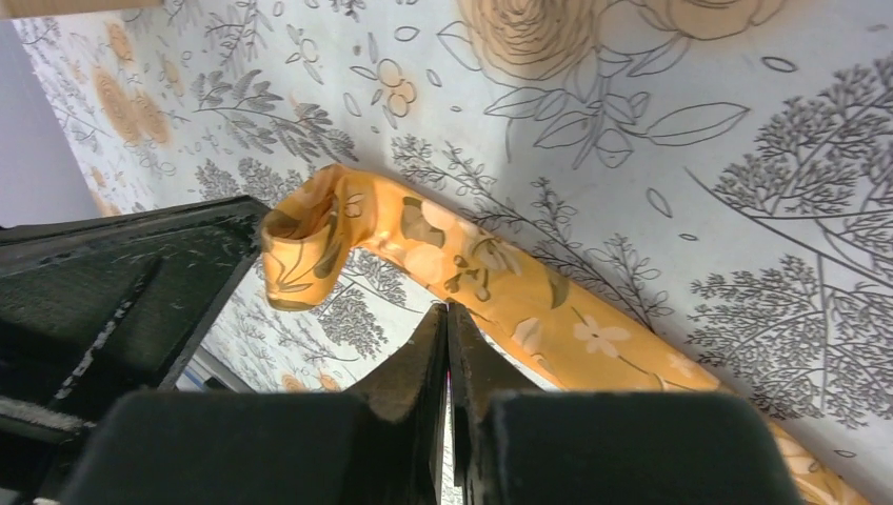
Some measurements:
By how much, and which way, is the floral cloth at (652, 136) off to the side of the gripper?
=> About 4.9 cm right.
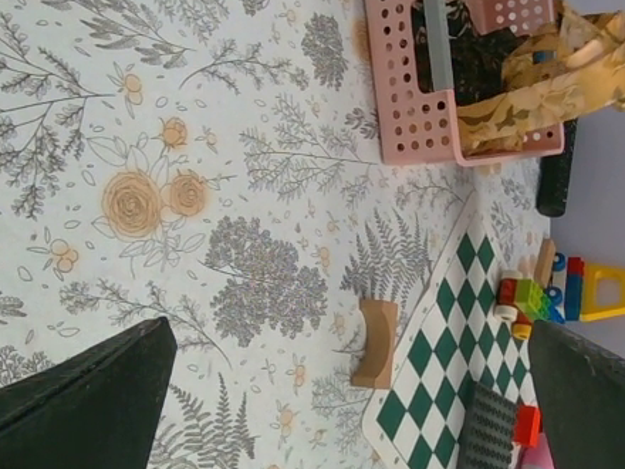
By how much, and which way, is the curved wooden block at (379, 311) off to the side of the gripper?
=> About 2.3 cm right.
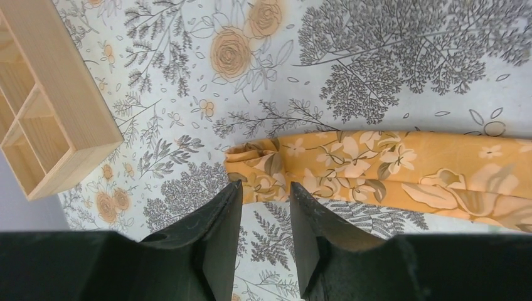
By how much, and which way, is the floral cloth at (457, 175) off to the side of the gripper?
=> About 11.6 cm right.
